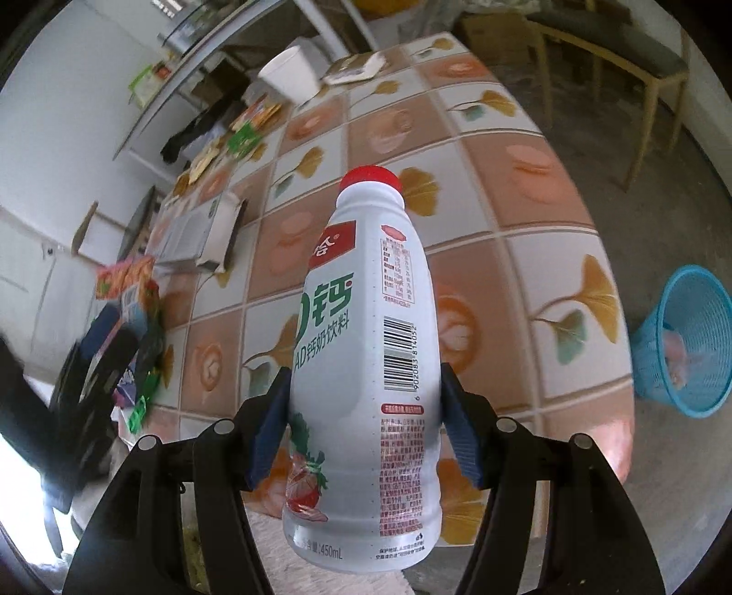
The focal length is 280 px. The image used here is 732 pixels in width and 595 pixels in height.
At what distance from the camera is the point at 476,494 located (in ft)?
0.335

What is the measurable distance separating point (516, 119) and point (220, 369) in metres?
0.332

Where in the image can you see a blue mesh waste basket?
(686, 343)

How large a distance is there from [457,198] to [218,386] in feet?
0.762

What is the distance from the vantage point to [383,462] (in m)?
0.079

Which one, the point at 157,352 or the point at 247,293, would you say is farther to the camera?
the point at 157,352

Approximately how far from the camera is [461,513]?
101mm

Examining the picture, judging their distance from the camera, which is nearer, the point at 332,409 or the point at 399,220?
the point at 332,409

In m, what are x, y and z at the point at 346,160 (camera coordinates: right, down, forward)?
(-0.016, -0.130, 0.234)

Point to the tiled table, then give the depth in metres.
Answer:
(525, 214), 0.142 metres

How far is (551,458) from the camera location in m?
0.063

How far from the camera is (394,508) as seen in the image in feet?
0.239

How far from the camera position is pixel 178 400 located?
0.232 meters

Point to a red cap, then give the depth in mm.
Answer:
[370,177], 143 mm

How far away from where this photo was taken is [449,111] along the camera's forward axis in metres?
0.200

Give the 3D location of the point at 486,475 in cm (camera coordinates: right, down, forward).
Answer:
(3.5, 4.8, 6.3)

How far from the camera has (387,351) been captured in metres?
0.095

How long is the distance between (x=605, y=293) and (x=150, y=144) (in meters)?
1.813

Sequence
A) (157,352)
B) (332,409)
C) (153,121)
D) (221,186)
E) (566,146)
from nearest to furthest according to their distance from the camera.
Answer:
(332,409) < (157,352) < (221,186) < (566,146) < (153,121)

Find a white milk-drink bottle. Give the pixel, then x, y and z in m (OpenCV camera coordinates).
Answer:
(366, 366), at (0.001, 0.021, 0.091)

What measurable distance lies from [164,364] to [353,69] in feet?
1.459
